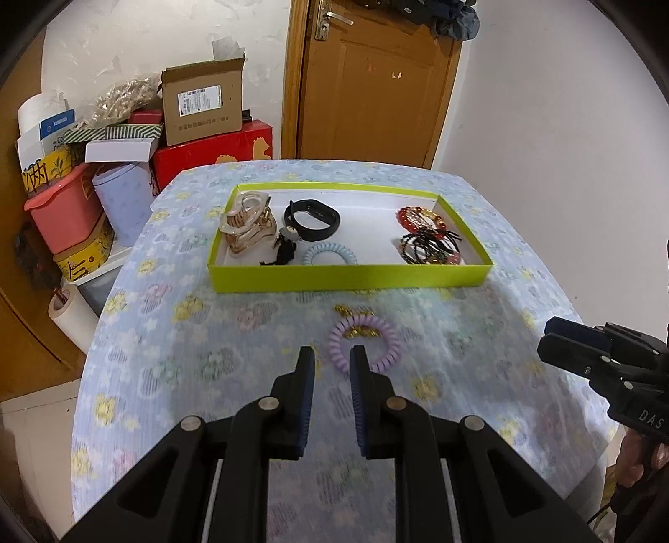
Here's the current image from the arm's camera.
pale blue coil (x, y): (330, 252)
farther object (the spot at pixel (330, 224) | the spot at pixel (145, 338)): The spot at pixel (330, 224)
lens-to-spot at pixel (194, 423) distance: 6.5 centimeters
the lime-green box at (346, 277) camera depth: 21.6 centimeters
